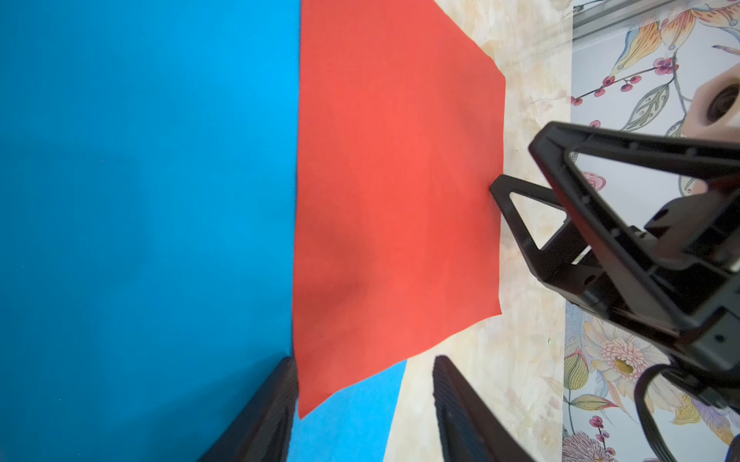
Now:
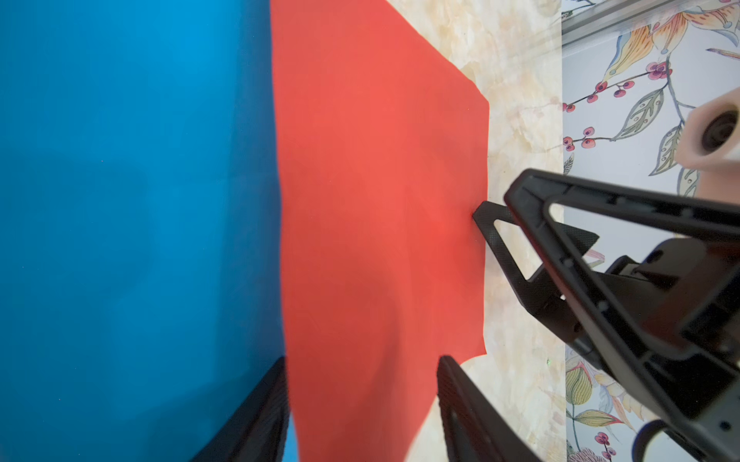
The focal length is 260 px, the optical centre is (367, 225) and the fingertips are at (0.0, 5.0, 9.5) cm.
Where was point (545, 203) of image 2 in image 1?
[566, 150]
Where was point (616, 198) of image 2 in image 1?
[629, 143]
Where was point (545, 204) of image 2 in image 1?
[566, 151]
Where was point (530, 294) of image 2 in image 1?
[541, 262]
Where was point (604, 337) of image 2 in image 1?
[615, 259]
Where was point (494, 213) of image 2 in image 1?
[509, 186]
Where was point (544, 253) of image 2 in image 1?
[563, 192]
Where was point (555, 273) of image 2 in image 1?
[574, 209]
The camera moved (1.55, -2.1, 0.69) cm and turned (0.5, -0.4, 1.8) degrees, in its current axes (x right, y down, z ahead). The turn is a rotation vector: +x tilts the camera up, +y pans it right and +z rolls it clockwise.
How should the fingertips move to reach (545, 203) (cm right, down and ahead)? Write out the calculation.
Same point in image 1: (566, 150)
Lens distortion: small
With the camera's turn undone = (566, 150) rotated by (-0.5, 0.4, -1.8) degrees = (566, 146)
Disparity in y = 146 - 203 = -57 px
Pixels from centre = 146 - 225 = -79 px
Depth = (focal length × move down - pixels from centre × move ahead) / disparity = (260 × (-2.1) - (-79) × 0.69) / (-57) = (-546 - (-54.51)) / (-57) = -491.49 / (-57) = 8.6 cm
Right of the camera = (x - centre x) × depth / focal length = (545 - 367) × 8.6 / 260 = 5.9 cm
Down from the camera = (y - centre y) × depth / focal length = (203 - 225) × 8.6 / 260 = -0.7 cm
Offset = (right, down, depth) - fingertips = (5.9, -0.7, 8.6) - (0.0, 5.0, 9.5) = (5.9, -5.7, -0.9) cm
Between the fingers? no
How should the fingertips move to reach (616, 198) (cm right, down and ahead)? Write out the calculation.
Same point in image 1: (629, 143)
Lens distortion: small
With the camera's turn undone = (629, 143) rotated by (-0.5, 0.4, -1.8) degrees = (629, 137)
Disparity in y = 137 - 198 = -61 px
Pixels from centre = 137 - 225 = -88 px
Depth = (focal length × move down - pixels from centre × move ahead) / disparity = (260 × (-2.1) - (-88) × 0.69) / (-61) = (-546 - (-60.72)) / (-61) = -485.28 / (-61) = 8.0 cm
Right of the camera = (x - centre x) × depth / focal length = (616 - 367) × 8.0 / 260 = 7.7 cm
Down from the camera = (y - centre y) × depth / focal length = (198 - 225) × 8.0 / 260 = -0.8 cm
Offset = (right, down, depth) - fingertips = (7.7, -0.8, 8.0) - (0.0, 5.0, 9.5) = (7.7, -5.8, -1.5) cm
Between the fingers? no
